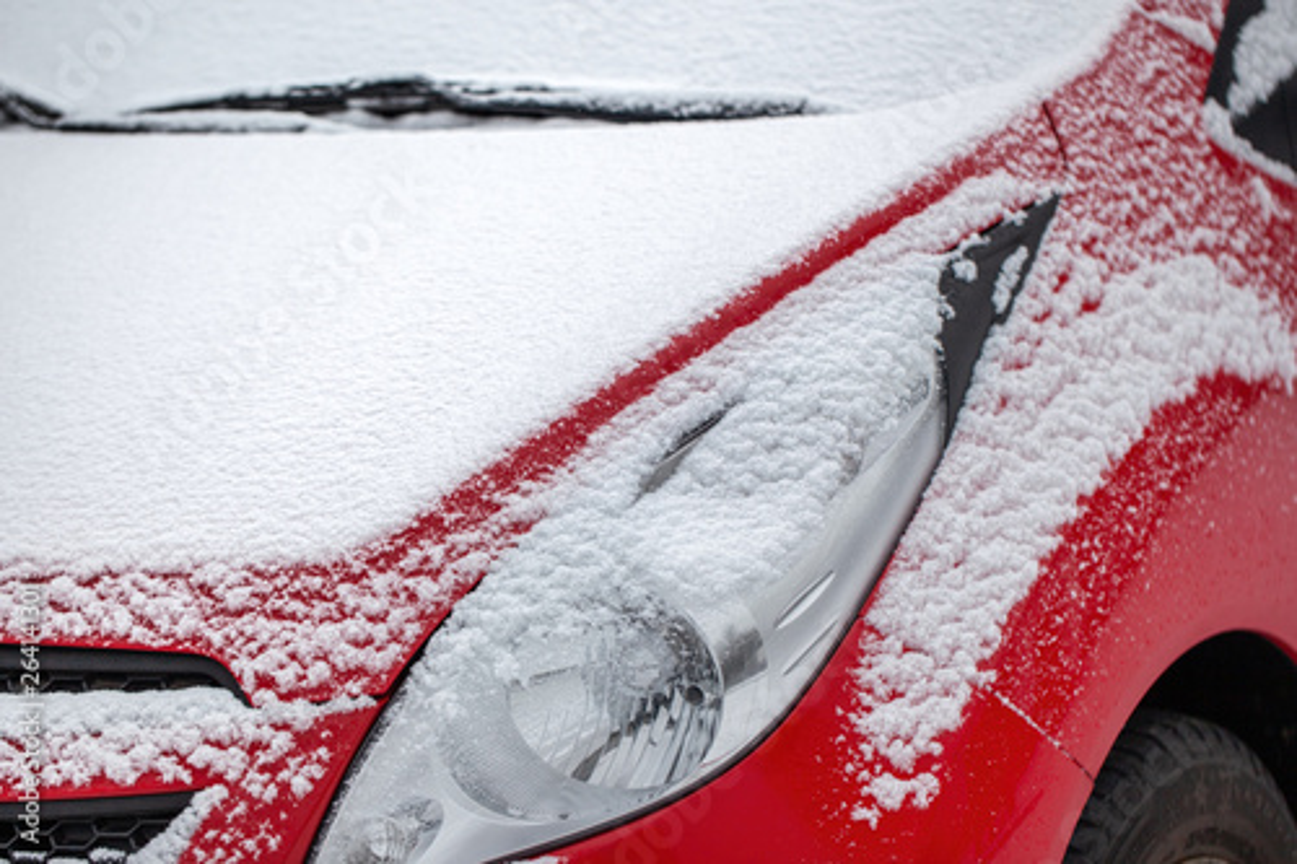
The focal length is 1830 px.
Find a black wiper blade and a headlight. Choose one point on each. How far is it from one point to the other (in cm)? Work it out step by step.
Black wiper blade: at (501, 102), depth ≈ 159.2 cm
Headlight: at (660, 598), depth ≈ 104.1 cm
Offset in the image plane ≈ 40.3 cm
Depth offset = 159.2 − 104.1 = 55.1 cm
Distance = √(offset in the image plane² + depth offset²) = √(40.3² + 55.1²) = 68.3 cm
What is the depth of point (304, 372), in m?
1.204
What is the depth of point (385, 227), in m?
1.379
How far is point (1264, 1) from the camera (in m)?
1.590
